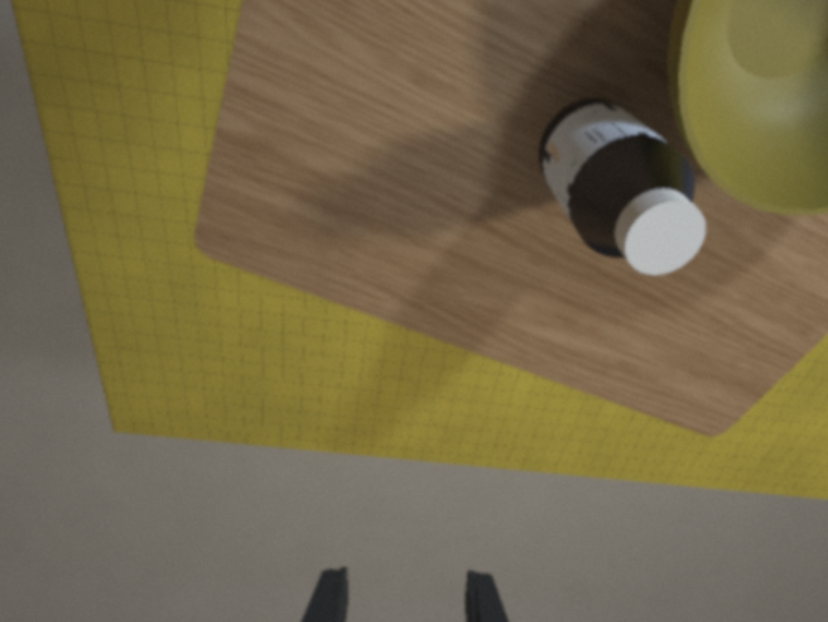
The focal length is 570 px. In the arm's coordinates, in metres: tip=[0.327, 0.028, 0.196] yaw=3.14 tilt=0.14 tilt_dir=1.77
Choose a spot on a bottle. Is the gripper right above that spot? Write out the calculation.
Bottle: at (622, 187)
Going straight down, the gripper lands at: (405, 210)
Offset right in the picture ≈ 0.086 m
Offset up in the picture ≈ 0.048 m
Picture right, in the arm's axes = (cos(yaw), sin(yaw)) = (cos(3.14), sin(3.14)) = (-1.000, 0.002)
Picture up, in the arm's axes = (-sin(yaw), cos(yaw)) = (-0.002, -1.000)
Move = offset right · picture right + offset up · picture up = 0.086 · (-1.000, 0.002) + 0.048 · (-0.002, -1.000) = (-0.086, -0.048) m
Goal = tip + move = (0.327, 0.028) + (-0.086, -0.048) = (0.241, -0.020) m
Distance to move = √((-0.086)² + (-0.048)²) = 0.098 m
Lined up (within 0.02 m)? 0.098 ≥ 0.02, so no
